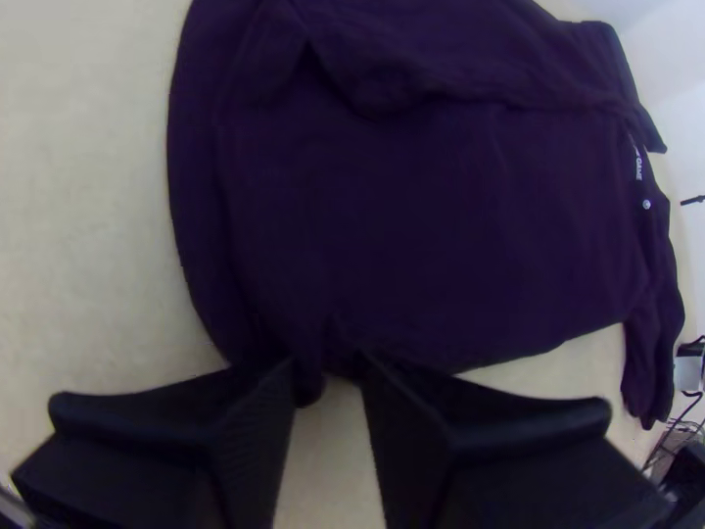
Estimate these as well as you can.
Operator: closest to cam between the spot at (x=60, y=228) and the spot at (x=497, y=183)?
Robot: The spot at (x=60, y=228).
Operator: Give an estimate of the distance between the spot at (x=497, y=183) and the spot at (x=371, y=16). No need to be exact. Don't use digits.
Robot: One hundred fifteen millimetres.
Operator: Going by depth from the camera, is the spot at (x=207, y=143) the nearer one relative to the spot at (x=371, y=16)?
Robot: Yes.
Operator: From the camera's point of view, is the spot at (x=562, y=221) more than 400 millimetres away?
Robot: No.
